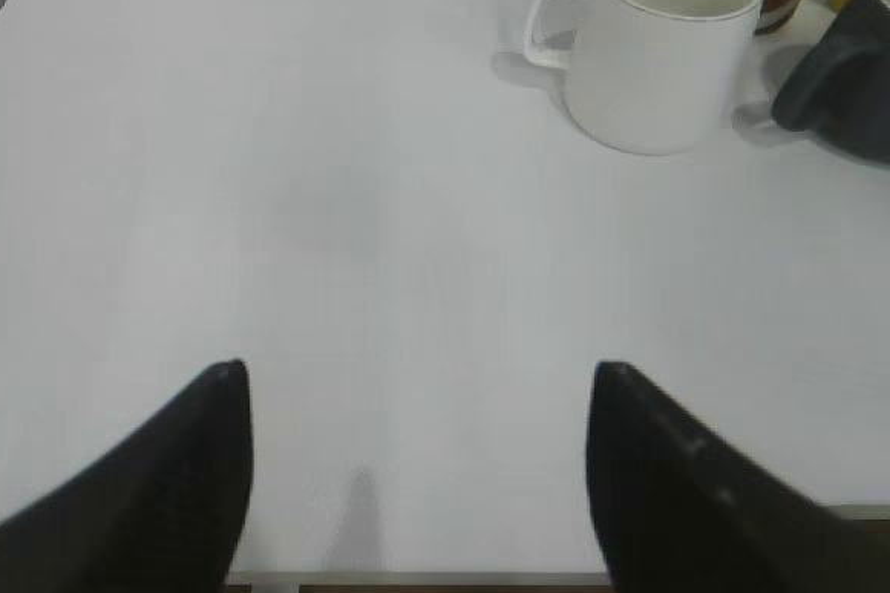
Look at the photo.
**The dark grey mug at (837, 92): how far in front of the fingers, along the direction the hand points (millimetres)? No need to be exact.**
299 mm

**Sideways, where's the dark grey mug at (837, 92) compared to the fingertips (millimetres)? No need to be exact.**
right 226 mm

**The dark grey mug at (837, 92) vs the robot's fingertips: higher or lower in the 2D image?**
higher

